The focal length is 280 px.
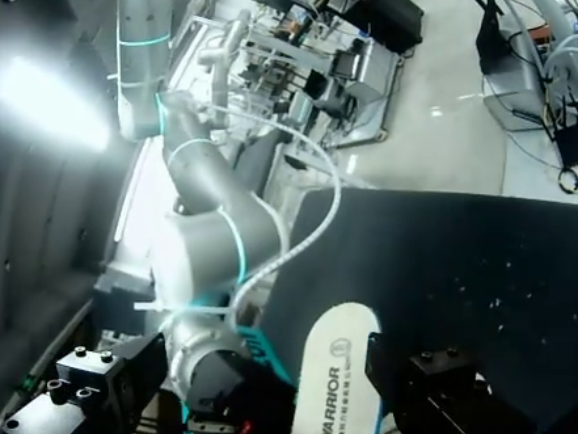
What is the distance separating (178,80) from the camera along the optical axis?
415.1 cm

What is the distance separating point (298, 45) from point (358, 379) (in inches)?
93.45

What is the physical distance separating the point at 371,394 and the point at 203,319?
0.691 ft

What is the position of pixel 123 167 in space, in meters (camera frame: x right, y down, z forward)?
(-3.417, -1.125, 5.008)

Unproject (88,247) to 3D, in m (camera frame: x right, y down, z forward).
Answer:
(-4.085, 0.528, 4.567)

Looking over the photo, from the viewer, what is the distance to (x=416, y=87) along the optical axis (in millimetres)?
1536

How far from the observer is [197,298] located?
0.952 feet

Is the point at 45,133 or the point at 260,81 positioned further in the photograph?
the point at 260,81

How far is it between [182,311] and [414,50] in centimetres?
217.7

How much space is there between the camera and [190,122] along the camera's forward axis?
0.476 metres

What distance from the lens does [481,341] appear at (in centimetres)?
19.6

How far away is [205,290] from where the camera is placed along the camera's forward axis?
29.3cm

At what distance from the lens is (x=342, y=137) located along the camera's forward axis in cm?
213.7

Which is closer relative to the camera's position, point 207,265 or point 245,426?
point 245,426

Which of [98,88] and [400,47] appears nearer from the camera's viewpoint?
[400,47]

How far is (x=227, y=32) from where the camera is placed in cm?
147.1

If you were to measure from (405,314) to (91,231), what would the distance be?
5.951m

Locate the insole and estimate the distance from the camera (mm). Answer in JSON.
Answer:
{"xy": [342, 394], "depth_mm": 144}
